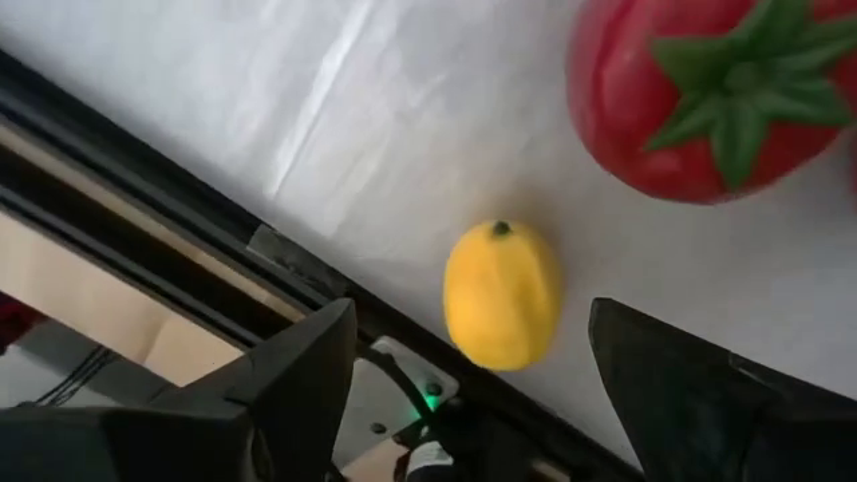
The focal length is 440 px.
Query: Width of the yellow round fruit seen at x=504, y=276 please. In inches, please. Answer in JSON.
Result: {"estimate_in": 1.8}
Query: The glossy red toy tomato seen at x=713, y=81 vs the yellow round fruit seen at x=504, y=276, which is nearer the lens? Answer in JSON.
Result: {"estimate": "glossy red toy tomato"}
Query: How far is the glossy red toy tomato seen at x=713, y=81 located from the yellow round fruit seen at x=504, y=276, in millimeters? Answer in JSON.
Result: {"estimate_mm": 90}
